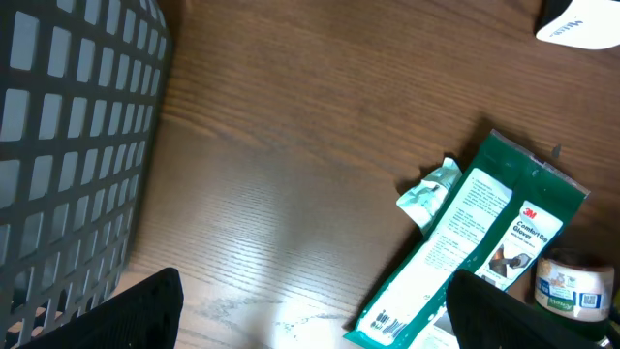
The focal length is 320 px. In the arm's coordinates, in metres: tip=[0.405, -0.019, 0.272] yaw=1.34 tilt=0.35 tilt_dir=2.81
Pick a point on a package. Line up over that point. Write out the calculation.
Package: pixel (420, 202)
Spot straight below the gripper: (301, 176)
Error right in the image ≈ 0.135 m
Error up in the image ≈ -0.026 m
Image right, in the arm's axes = (cos(yaw), sin(yaw)) = (cos(1.34), sin(1.34)) = (0.229, 0.973)
Image up, in the arm's axes = (-sin(yaw), cos(yaw)) = (-0.973, 0.229)
Move = error right * image right + error up * image up = 0.135 * (0.229, 0.973) + (-0.026) * (-0.973, 0.229) = (0.056, 0.125) m
New position = tip + move = (0.405, -0.019) + (0.056, 0.125) = (0.461, 0.106) m
Length of the move = sqrt(0.056^2 + 0.125^2) = 0.137 m
Lined up already (within 0.02 m)? 0.137 >= 0.02, so no
